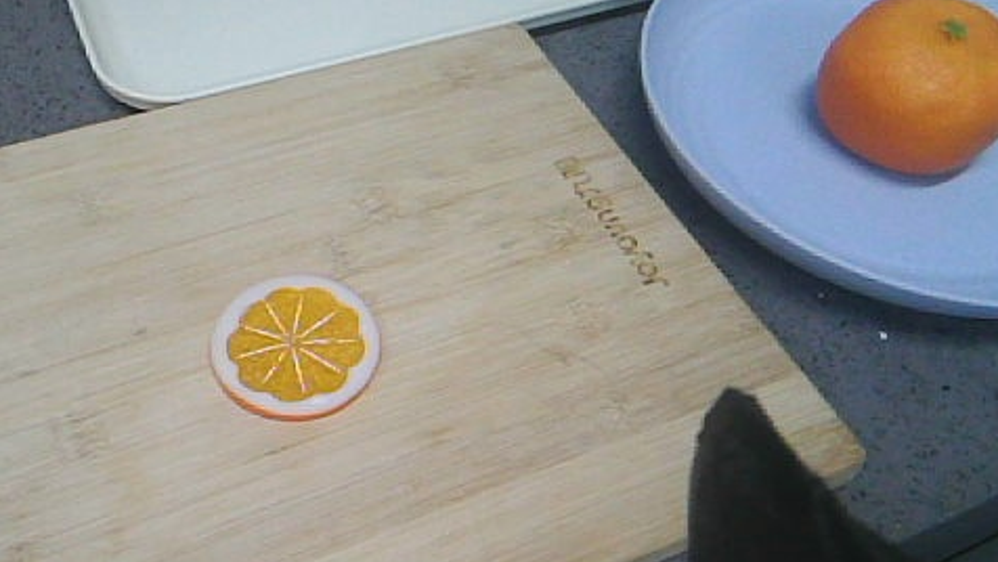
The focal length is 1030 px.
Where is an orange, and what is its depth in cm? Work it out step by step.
Location: (921, 82)
Edges: (856, 17), (986, 148)
Size in the image = √((986 − 856)² + (148 − 17)²) = 185 px
Real size ≈ 7.0 cm
Depth = focal length × real size / size in the image = 1030 × 7.0 / 185 = 39.0 cm
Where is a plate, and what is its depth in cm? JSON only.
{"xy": [739, 30], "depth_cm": 47.2}
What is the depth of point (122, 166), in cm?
40.0
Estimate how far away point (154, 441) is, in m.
0.327
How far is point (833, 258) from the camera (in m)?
0.365
